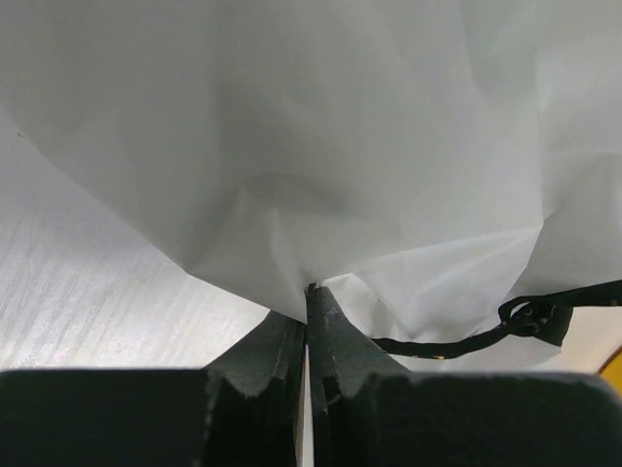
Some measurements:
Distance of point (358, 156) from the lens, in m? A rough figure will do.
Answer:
0.15
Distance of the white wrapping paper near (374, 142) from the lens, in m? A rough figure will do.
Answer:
0.16
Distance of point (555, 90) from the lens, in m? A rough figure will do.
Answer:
0.18
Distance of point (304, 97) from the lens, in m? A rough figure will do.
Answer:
0.14
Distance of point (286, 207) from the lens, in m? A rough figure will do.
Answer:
0.15
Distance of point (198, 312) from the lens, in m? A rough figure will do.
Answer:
0.16
